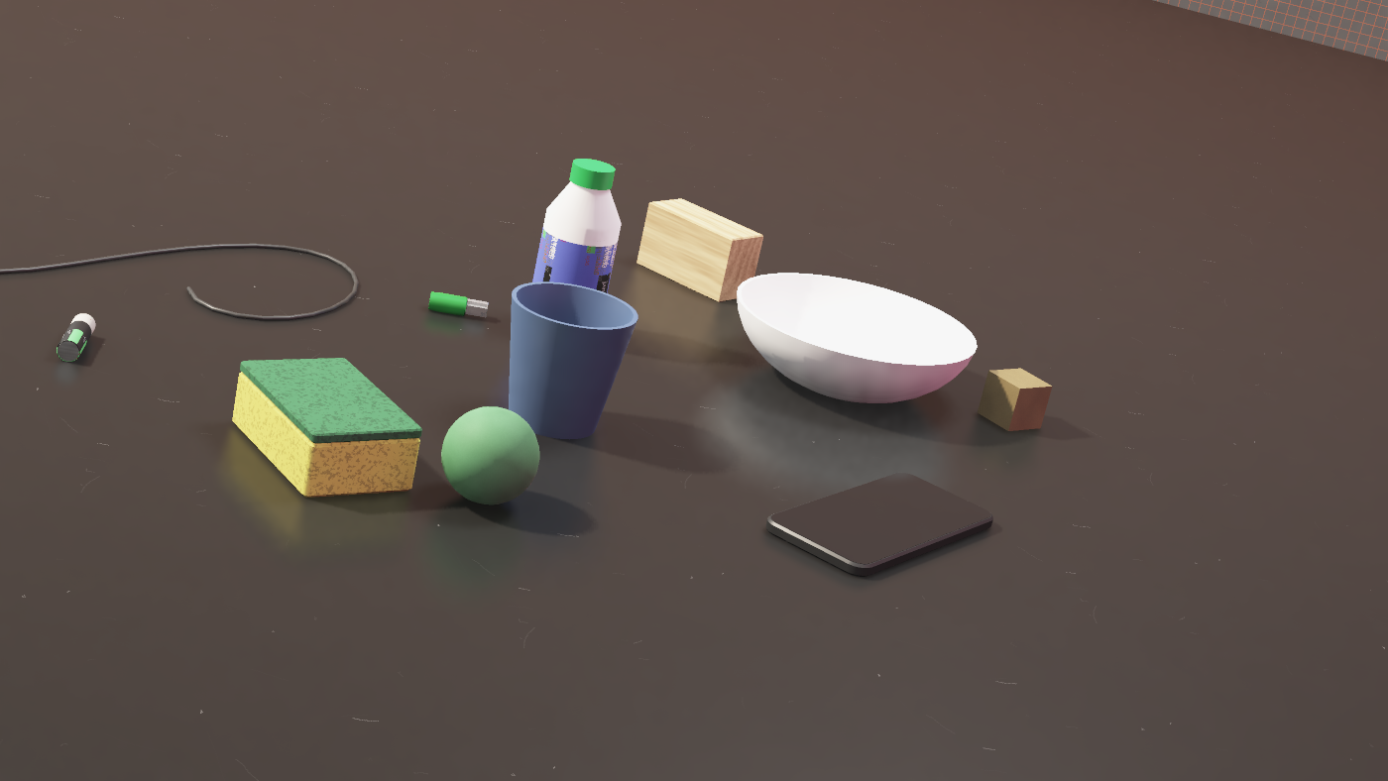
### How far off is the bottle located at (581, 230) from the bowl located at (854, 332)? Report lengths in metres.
The distance of the bowl located at (854, 332) from the bottle located at (581, 230) is about 0.25 m.

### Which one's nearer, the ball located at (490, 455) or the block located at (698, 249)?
From the camera's viewpoint, the closer of the ball located at (490, 455) and the block located at (698, 249) is the ball.

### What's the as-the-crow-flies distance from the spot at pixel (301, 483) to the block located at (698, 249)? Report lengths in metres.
Measured point to point, the spot at pixel (301, 483) and the block located at (698, 249) are 0.56 m apart.

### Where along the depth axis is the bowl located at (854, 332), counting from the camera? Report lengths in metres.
The camera is separated from the bowl located at (854, 332) by 1.70 m.

